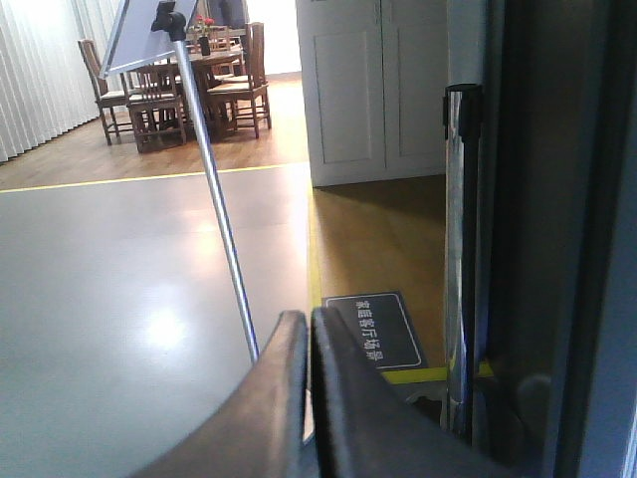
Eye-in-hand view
**How far is the chrome post near x=457, y=250 from where the picture was taken in m? Tell me briefly.**
1.06 meters or so.

**Of the dark floor sign near x=378, y=328 and the surface at x=514, y=185, which is a longer way from the camera? Tell me briefly.**
The dark floor sign near x=378, y=328 is further away.

**i need the depth for the surface at x=565, y=364
Report lengths in m. Tell me briefly.**
Roughly 0.46 meters.

**How much distance separates the camera from the surface at x=342, y=152 in m? Tell me briefly.**
3.29 meters, roughly.

